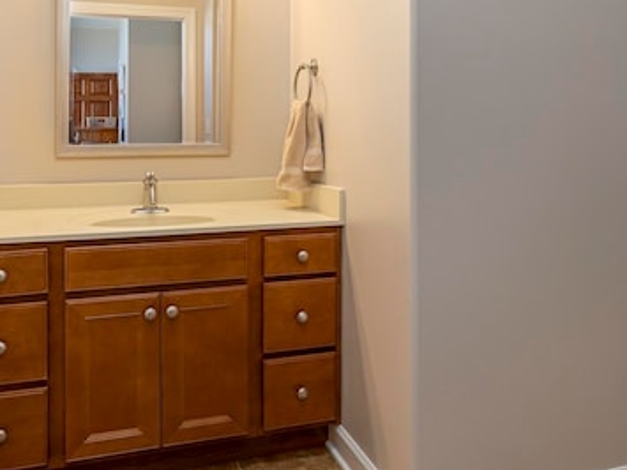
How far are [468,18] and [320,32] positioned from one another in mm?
876

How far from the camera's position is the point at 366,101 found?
2141 mm

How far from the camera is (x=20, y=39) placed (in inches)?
107

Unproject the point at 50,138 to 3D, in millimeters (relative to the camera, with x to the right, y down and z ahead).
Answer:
(-974, -363, 2781)

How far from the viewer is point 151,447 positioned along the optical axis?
92.3 inches

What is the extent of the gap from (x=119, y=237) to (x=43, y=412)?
555 mm

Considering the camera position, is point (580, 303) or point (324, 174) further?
point (324, 174)

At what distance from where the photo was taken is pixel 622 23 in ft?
6.40

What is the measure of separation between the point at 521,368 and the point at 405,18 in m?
1.00

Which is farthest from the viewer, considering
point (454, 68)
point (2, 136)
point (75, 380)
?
point (2, 136)

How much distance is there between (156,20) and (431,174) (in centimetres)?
151

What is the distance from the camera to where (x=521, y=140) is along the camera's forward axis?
6.17 ft

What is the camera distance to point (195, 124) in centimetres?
291

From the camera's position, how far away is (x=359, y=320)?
230 centimetres

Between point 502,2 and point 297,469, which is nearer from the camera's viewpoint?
point 502,2

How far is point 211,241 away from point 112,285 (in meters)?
0.32

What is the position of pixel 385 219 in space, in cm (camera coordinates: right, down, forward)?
(21, -4, 203)

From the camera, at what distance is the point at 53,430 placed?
2.26 m

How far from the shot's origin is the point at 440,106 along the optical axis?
5.92 feet

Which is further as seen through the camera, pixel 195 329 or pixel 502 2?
pixel 195 329

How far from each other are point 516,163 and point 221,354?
115 cm

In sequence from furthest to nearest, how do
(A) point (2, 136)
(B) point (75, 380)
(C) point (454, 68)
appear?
(A) point (2, 136), (B) point (75, 380), (C) point (454, 68)

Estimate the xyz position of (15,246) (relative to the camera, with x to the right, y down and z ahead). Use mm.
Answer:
(-857, 30, 2179)
